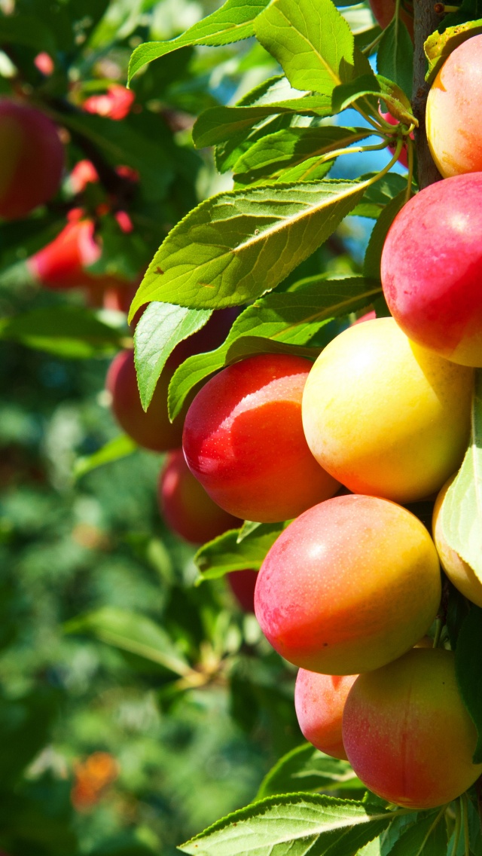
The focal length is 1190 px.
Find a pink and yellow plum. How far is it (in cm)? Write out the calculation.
Location: (349, 585)
Edge pixels: (273, 643), (424, 528)
Apparent span = sqrt((424 - 273)^2 + (643 - 528)^2) = 190 px
True span: about 4.0 cm
Distance from the camera = focal length * true span / apparent span = 1190 * 4.0 / 190 = 25.1 cm
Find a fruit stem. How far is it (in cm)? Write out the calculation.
Location: (410, 168)
Edge pixels: (407, 201), (409, 137)
Apparent span = sqrt((409 - 407)^2 + (201 - 137)^2) = 64 px
True span: about 1.5 cm
Distance from the camera = focal length * true span / apparent span = 1190 * 1.5 / 64 = 27.9 cm
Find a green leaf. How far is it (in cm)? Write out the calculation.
Location: (244, 243)
Edge pixels: (132, 301), (364, 184)
Apparent span = sqrt((364 - 132)^2 + (301 - 184)^2) = 260 px
True span: about 5.9 cm
Distance from the camera = focal length * true span / apparent span = 1190 * 5.9 / 260 = 27.0 cm
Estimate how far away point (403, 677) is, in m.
0.255
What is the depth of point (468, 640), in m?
0.253
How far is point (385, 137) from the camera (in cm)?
28.4
